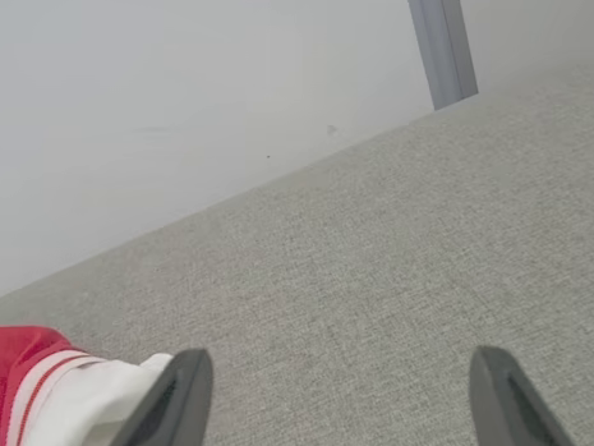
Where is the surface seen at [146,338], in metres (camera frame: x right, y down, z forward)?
(-0.073, 0.056, 0.307)

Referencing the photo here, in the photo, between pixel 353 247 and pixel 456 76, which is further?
pixel 456 76

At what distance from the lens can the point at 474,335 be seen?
236 millimetres

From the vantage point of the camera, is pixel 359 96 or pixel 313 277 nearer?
pixel 313 277

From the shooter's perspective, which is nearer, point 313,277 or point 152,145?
point 313,277

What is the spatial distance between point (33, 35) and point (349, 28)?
26.5cm

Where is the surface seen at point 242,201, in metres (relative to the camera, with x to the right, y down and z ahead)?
(-0.035, -0.013, 0.402)

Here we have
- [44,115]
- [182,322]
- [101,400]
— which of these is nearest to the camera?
[101,400]

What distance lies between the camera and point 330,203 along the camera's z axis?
35.7 cm

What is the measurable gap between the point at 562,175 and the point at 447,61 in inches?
14.44

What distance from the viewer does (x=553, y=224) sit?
27.7 centimetres

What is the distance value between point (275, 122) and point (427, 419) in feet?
1.387

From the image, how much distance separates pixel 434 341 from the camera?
0.239 m

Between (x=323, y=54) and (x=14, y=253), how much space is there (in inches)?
13.28

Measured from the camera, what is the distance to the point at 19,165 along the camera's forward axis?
559mm

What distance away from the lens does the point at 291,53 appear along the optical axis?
0.575m

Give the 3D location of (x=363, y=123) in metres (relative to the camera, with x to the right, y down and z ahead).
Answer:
(0.064, -0.096, 0.618)

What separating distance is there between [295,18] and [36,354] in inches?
15.84

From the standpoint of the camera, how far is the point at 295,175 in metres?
0.412

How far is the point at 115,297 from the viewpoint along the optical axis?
0.353m

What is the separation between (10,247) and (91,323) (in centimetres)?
29.5

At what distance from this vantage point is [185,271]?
34.8 centimetres

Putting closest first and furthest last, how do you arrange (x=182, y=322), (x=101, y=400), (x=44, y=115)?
1. (x=101, y=400)
2. (x=182, y=322)
3. (x=44, y=115)
